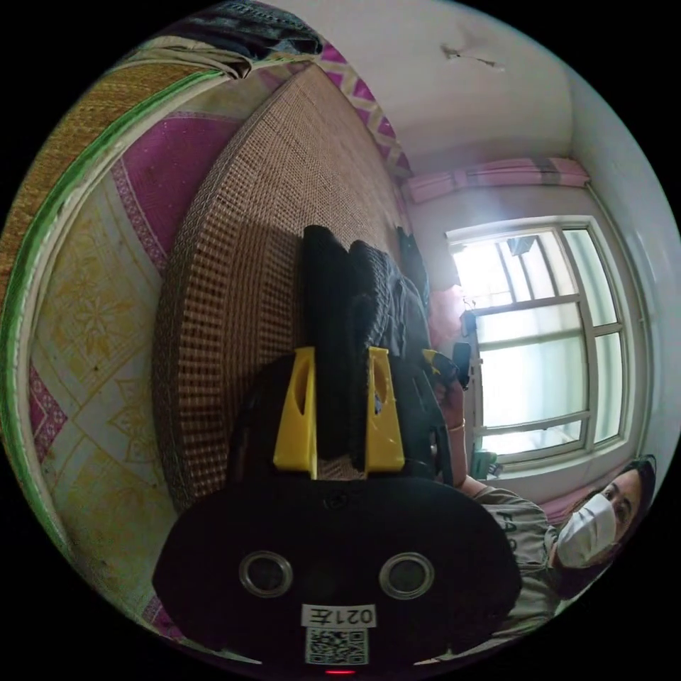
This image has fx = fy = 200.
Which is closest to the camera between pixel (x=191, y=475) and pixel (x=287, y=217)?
Pixel (x=191, y=475).
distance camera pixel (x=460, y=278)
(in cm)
161 centimeters.
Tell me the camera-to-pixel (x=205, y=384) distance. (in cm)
11 centimeters.
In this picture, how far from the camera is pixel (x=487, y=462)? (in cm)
120 centimeters.
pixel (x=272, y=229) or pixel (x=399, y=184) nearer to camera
Pixel (x=272, y=229).
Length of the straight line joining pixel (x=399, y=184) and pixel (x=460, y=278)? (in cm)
130 centimeters.
